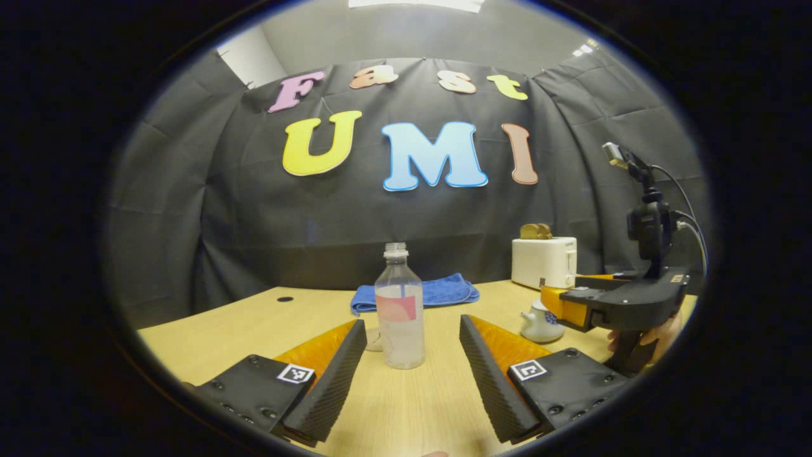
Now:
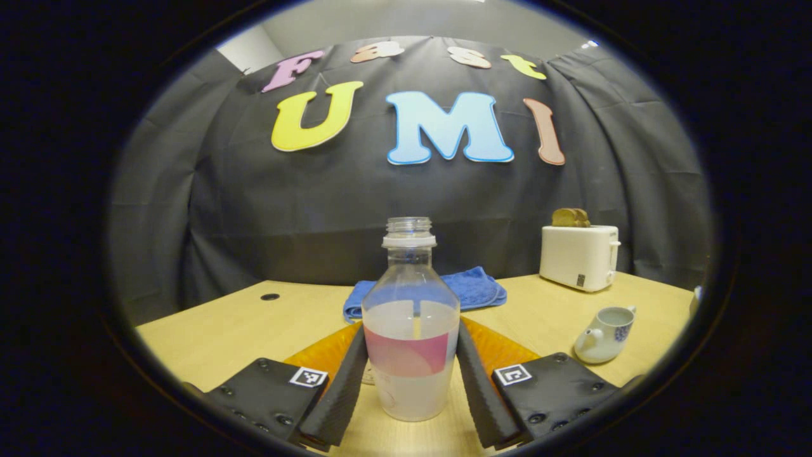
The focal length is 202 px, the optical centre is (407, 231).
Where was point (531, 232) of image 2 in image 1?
[504, 244]
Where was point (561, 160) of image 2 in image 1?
[533, 179]
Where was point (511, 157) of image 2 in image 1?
[486, 182]
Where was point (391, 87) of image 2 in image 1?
[386, 116]
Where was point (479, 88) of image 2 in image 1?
[463, 116]
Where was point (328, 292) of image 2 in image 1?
[334, 295]
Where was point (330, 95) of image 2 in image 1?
[333, 123]
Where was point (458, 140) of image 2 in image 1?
[441, 169]
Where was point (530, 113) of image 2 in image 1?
[506, 138]
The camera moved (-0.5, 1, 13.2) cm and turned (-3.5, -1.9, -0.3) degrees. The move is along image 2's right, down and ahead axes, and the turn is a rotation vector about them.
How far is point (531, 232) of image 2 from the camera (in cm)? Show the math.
Same point in image 1: (504, 244)
Lens distortion: too large to triangulate
Depth ≈ 54.3 cm
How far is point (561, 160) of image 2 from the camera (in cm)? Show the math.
Same point in image 1: (533, 179)
Lens distortion: too large to triangulate
Depth ≈ 54.1 cm
